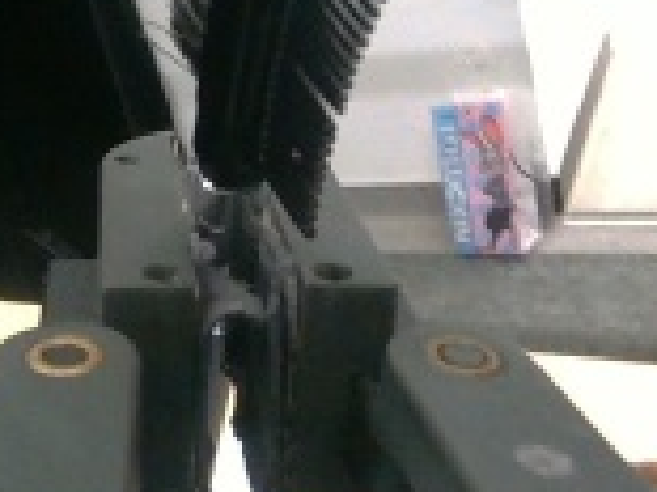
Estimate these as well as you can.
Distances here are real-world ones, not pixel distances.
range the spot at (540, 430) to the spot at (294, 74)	35 mm
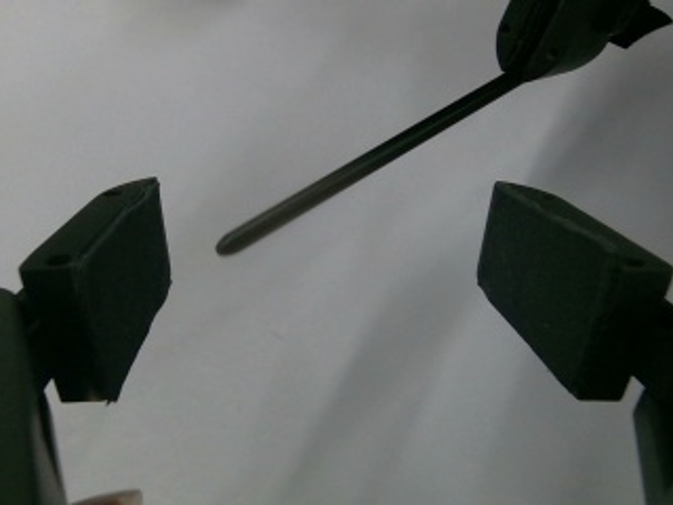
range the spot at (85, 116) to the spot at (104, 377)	238 mm
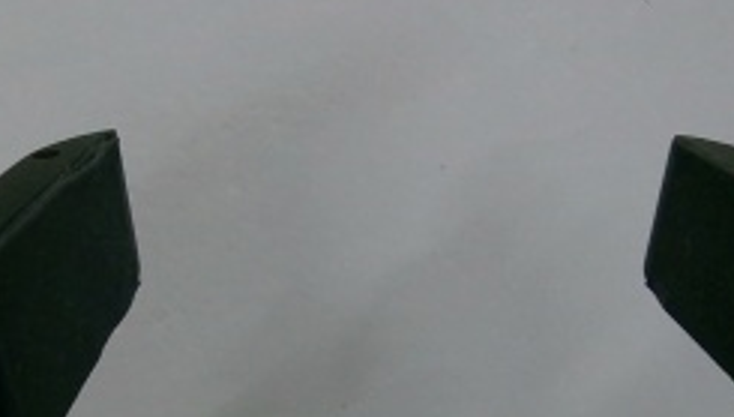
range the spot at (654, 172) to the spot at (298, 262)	97 mm
